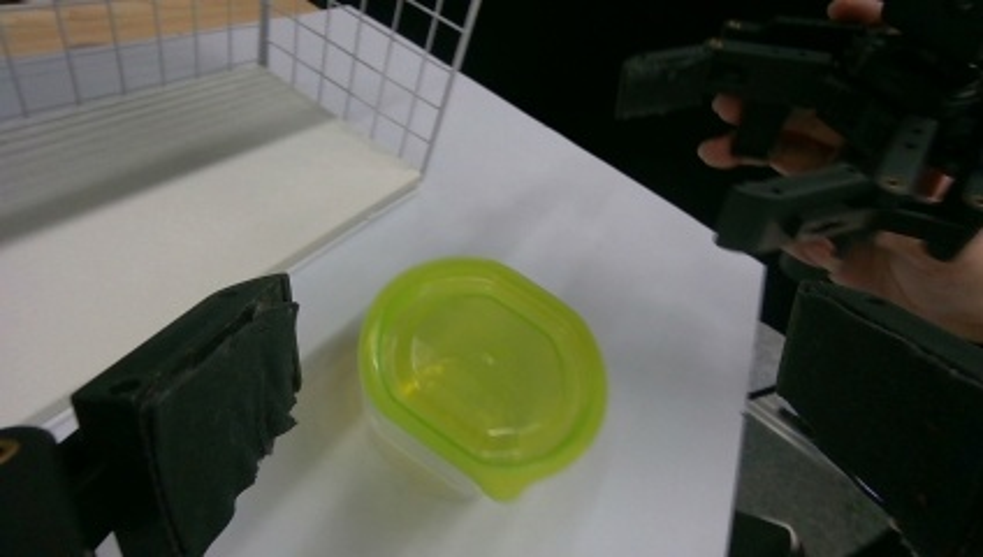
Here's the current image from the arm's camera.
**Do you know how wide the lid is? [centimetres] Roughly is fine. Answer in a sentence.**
My estimate is 10 centimeters.

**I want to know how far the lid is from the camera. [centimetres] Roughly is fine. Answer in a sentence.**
It's roughly 21 centimeters from the lens.

